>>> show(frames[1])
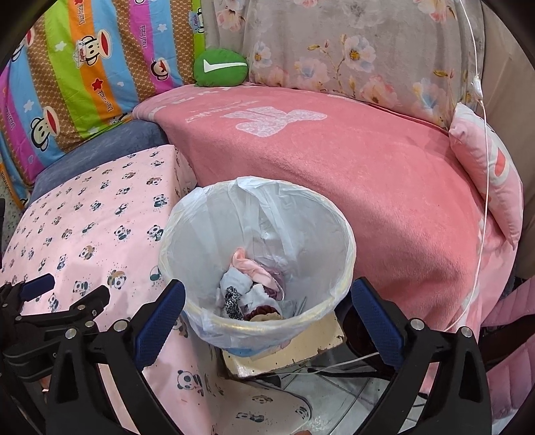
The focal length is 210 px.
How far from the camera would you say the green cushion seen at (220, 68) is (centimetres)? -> 96.2 centimetres
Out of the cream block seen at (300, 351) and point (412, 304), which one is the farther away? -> the cream block seen at (300, 351)
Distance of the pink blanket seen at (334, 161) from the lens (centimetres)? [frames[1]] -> 34.2 centimetres
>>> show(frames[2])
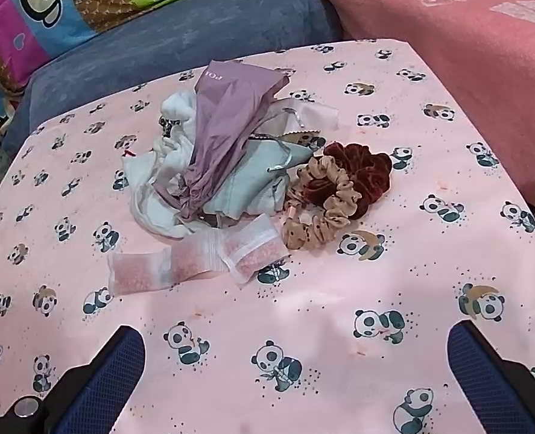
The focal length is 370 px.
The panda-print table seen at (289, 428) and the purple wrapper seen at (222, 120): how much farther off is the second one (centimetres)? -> 6.8 centimetres
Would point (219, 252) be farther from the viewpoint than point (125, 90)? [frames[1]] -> no
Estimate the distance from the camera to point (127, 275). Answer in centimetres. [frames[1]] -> 21.7 centimetres
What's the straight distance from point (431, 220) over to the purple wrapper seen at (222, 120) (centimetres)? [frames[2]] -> 18.1 centimetres
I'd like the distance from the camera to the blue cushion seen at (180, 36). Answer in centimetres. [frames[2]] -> 70.7 centimetres
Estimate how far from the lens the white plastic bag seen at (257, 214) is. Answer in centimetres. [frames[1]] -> 36.0 centimetres
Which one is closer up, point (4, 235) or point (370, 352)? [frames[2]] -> point (370, 352)
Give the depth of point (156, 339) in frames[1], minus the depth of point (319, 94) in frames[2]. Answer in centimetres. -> -35.0 centimetres
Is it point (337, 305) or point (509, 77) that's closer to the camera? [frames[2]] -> point (337, 305)
